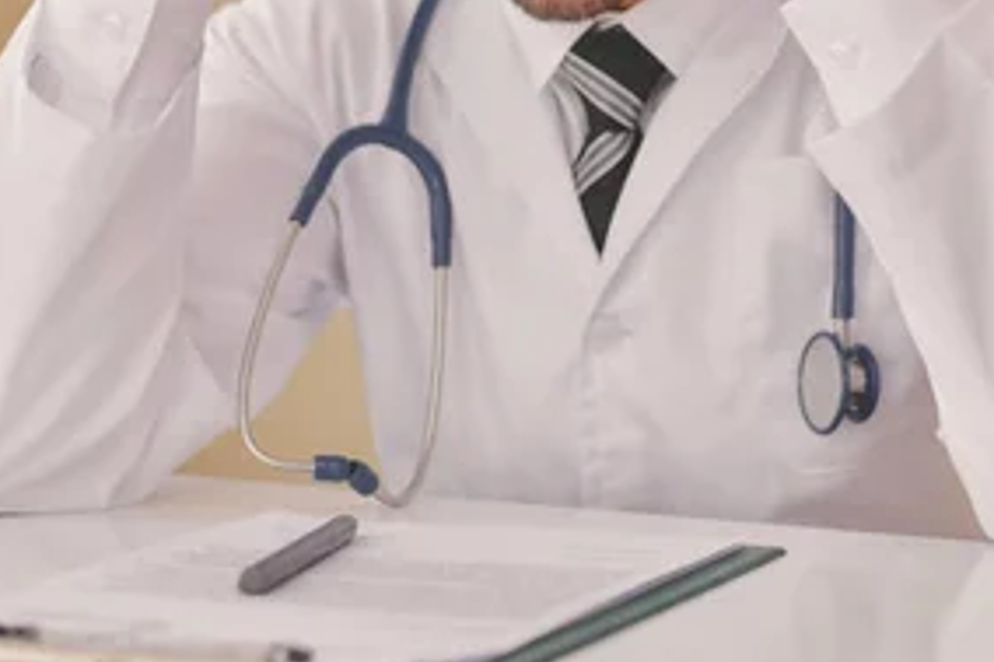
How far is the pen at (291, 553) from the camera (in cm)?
183.8
